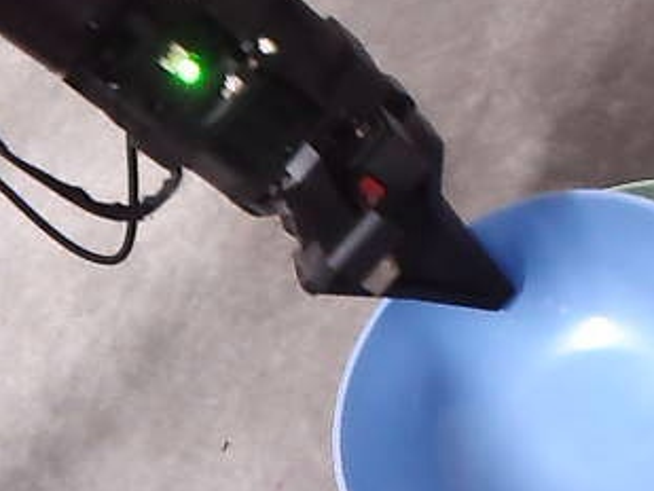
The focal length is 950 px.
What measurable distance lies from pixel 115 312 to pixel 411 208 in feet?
0.99

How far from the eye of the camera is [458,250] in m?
0.31

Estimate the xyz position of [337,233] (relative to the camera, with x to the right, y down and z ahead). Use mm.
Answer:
(3, -3, 287)

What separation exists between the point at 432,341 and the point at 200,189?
0.26m

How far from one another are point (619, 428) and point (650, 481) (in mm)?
22

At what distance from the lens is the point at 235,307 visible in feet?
1.60

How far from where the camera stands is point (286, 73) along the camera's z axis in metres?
0.27

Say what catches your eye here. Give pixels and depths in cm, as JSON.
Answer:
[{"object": "bowl", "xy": [559, 401], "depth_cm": 32.7}]

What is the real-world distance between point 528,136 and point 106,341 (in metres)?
0.26

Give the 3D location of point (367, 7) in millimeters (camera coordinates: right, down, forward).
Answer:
(23, -132, 546)

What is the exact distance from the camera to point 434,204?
296mm

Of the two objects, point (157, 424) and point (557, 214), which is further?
point (157, 424)

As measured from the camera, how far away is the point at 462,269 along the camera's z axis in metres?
0.31

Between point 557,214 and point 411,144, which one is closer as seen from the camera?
point 411,144

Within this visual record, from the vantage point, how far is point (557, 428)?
12.72 inches

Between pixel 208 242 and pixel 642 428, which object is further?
pixel 208 242

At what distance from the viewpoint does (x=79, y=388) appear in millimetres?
537

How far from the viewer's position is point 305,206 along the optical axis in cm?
28.4
